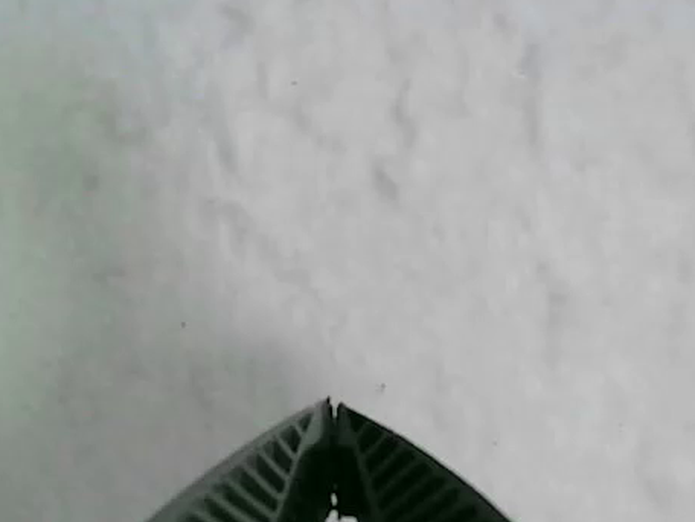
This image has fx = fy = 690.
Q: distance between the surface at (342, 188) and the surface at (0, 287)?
8.1 centimetres.
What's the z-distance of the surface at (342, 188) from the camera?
14.4 centimetres.
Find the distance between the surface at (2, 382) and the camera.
15.6 centimetres.
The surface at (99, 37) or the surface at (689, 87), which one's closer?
The surface at (689, 87).
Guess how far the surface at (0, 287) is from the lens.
15.8 centimetres.
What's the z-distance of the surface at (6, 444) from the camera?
15.5 centimetres.
